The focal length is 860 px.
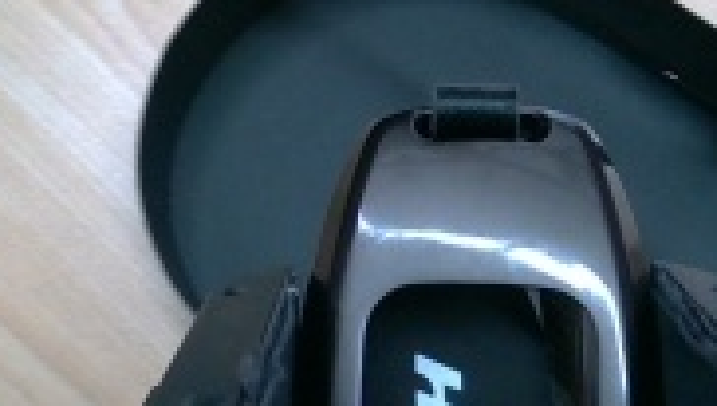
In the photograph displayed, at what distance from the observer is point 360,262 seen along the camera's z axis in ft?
0.306

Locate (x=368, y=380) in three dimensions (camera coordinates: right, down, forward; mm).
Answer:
(1, 19, 89)

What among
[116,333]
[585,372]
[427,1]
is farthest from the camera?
[427,1]

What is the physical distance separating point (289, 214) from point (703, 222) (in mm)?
124

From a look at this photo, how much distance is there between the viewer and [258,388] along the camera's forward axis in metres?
0.077

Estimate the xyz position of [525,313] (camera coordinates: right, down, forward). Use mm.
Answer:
(18, 12, 91)

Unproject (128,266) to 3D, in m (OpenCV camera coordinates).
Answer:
(-0.069, 0.019, 0.260)

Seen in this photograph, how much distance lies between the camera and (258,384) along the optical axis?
0.078 m

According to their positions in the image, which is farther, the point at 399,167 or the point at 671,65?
the point at 671,65

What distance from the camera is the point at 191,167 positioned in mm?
270

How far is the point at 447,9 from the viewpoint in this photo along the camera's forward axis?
28.3cm

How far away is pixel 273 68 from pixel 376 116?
1.46 inches

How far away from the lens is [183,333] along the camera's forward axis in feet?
0.823

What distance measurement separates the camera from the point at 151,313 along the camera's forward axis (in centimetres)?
25.4

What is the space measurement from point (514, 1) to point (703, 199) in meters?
0.088

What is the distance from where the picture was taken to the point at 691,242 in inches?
9.76

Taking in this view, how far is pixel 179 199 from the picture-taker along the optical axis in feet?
0.874

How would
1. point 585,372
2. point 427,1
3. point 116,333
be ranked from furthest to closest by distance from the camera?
point 427,1 > point 116,333 > point 585,372

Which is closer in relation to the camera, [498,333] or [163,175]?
[498,333]

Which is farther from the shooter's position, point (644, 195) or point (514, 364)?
point (644, 195)

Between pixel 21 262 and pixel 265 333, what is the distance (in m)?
0.200

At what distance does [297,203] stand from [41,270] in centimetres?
8.0
